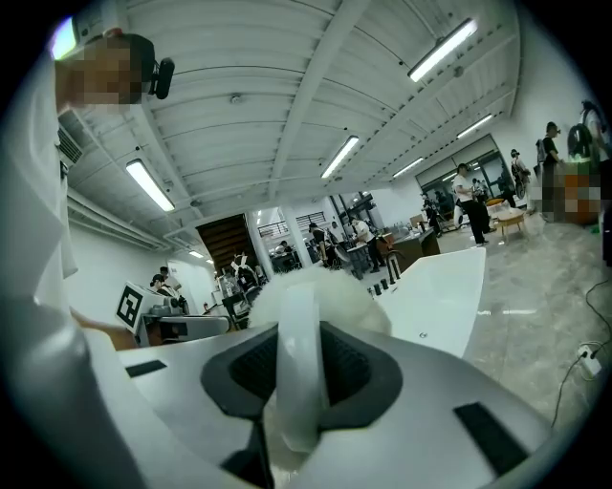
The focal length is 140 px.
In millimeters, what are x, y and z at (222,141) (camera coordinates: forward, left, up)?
(1556, 1156, 1522)

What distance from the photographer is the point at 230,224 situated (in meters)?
3.785

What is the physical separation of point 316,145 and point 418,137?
300.4 centimetres

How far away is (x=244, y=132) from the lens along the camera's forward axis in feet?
5.151

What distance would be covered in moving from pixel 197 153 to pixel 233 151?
537 mm

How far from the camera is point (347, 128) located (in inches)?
83.40

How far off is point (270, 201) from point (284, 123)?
2056 millimetres

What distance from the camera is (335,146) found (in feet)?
8.435

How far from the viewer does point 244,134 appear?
62.94 inches

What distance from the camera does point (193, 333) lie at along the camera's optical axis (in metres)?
0.154

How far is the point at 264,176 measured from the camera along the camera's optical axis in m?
2.787

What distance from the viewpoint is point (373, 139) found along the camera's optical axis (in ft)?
8.289

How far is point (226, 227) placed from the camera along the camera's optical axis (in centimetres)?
372.9

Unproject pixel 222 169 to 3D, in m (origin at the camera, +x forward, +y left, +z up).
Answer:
(2.077, 1.426, 1.404)

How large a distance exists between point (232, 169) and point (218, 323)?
2.801 metres

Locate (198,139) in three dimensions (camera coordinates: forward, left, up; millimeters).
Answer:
(1328, 1379, 1437)

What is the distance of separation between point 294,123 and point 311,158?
3.906 ft
